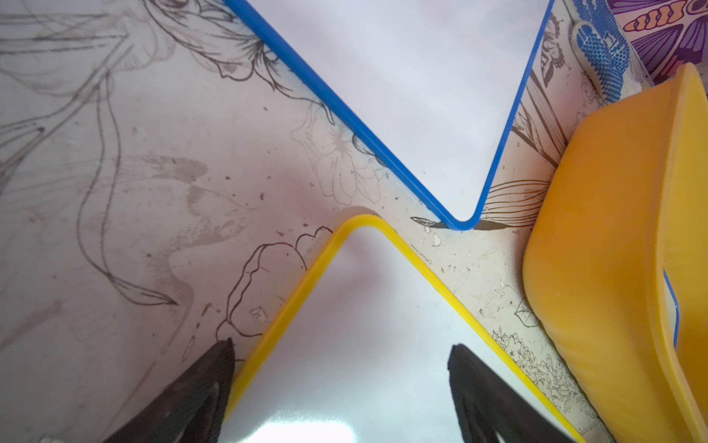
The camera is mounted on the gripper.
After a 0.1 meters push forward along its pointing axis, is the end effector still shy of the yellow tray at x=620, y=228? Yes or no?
no
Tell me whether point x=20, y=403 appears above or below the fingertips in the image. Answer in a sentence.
Point x=20, y=403 appears below the fingertips in the image.
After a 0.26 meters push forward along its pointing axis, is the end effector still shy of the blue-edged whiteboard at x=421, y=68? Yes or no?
no
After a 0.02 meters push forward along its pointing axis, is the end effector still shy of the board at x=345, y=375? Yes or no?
no
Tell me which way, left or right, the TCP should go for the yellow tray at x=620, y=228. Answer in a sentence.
To bring the tool in line with the yellow tray at x=620, y=228, nudge it right.
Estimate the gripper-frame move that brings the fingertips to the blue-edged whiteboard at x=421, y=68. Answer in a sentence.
Move 47 millimeters to the right, 95 millimeters up and 106 millimeters forward.
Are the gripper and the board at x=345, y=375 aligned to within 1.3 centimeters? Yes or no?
no
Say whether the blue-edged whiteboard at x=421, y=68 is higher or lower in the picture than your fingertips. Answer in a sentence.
The blue-edged whiteboard at x=421, y=68 is higher in the picture.
